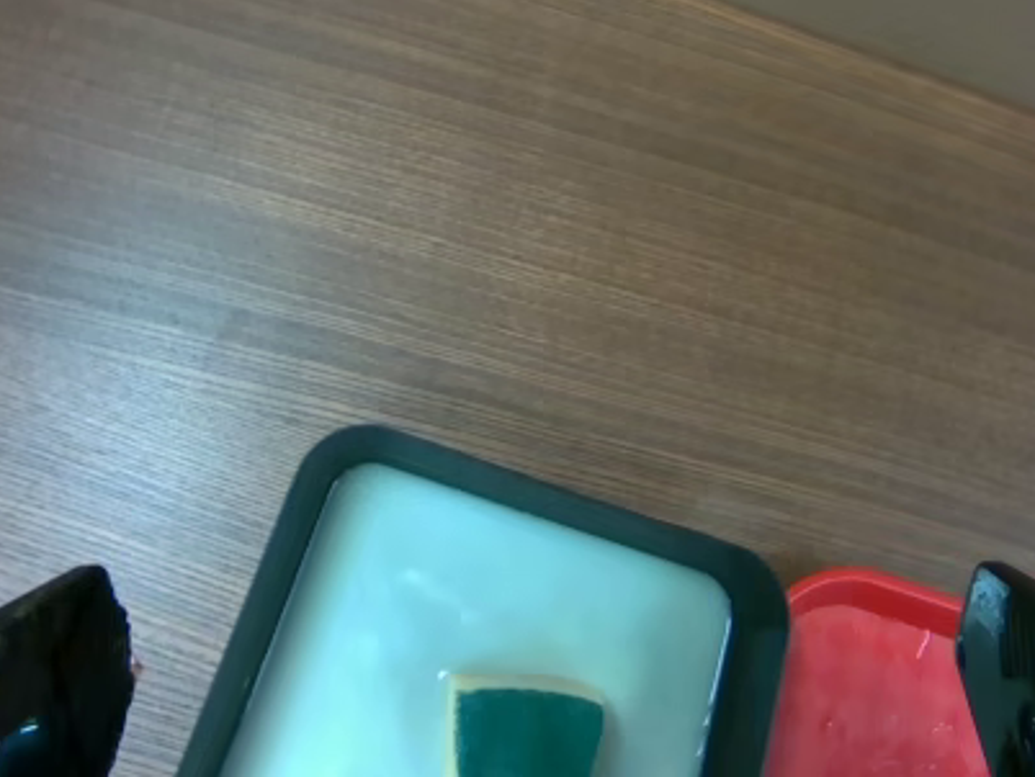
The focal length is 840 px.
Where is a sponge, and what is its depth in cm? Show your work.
Position in the image: (529, 721)
Opposite edges: (451, 725), (603, 725)
Size in pixels = 603 - 451 = 152 px
Actual size ≈ 5.3 cm
Distance = focal length × actual size / size in pixels = 840 × 5.3 / 152 = 29.3 cm
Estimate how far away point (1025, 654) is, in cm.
8.2
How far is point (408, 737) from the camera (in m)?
0.308
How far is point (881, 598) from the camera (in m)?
0.341
